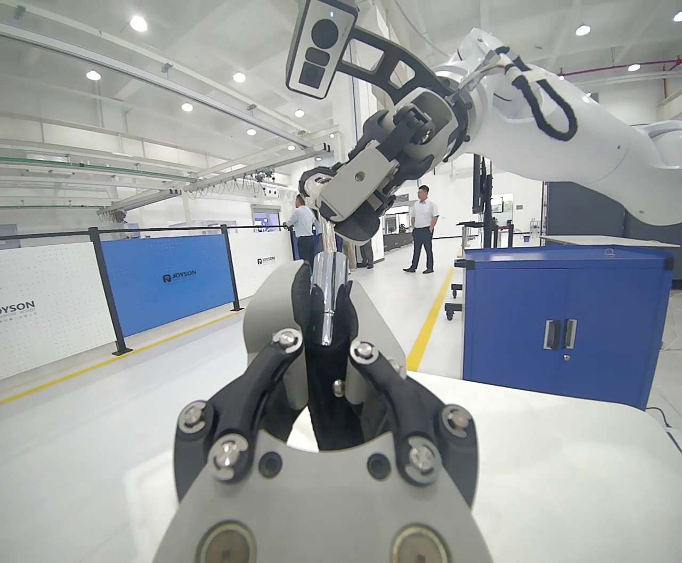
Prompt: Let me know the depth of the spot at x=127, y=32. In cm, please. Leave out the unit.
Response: 299

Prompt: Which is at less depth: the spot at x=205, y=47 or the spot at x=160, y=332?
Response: spot at x=160, y=332

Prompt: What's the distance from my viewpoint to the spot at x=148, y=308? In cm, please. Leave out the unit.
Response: 256

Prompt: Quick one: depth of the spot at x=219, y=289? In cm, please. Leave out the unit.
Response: 326

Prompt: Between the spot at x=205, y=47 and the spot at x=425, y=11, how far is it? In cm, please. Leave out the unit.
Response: 346

